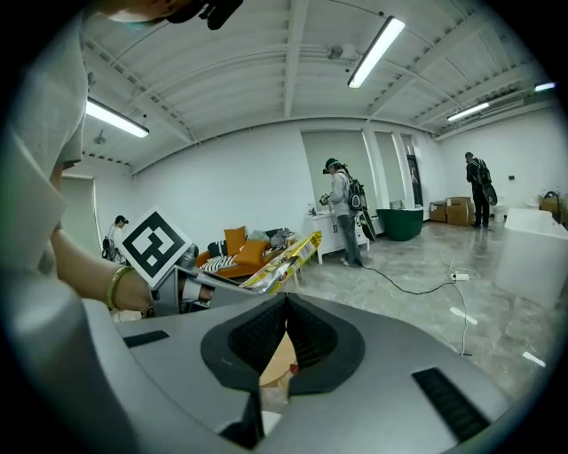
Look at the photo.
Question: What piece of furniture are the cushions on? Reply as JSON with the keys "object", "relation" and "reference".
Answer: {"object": "cushions", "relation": "on", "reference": "orange sofa"}

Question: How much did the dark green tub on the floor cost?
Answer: Can't tell from the photo.

Question: please estimate depth for the spot near (284,259)
[cm] Use a full sentence.
Answer: The distance between the lens and the spot near (284,259) is 22 cm.

Question: The spot at (210,144) further away than the spot at (343,298)?
Answer: yep

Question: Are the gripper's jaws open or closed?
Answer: Can't tell for certain.

Question: does the spot at (201,219) sit closer to the lens than the spot at (351,303) does
Answer: nope

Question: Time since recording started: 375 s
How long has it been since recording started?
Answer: 375 s

